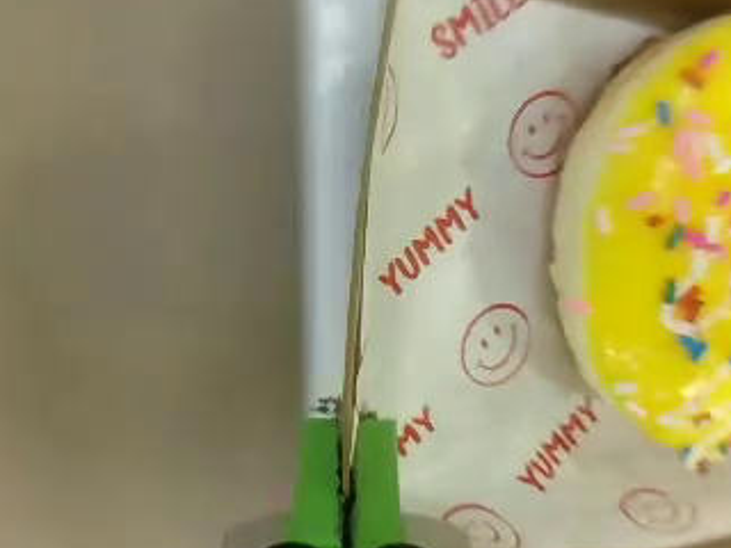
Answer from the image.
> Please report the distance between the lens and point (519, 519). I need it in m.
0.197
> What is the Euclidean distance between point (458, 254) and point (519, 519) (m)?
0.068
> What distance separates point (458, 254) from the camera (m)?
0.184
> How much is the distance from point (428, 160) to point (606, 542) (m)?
0.109
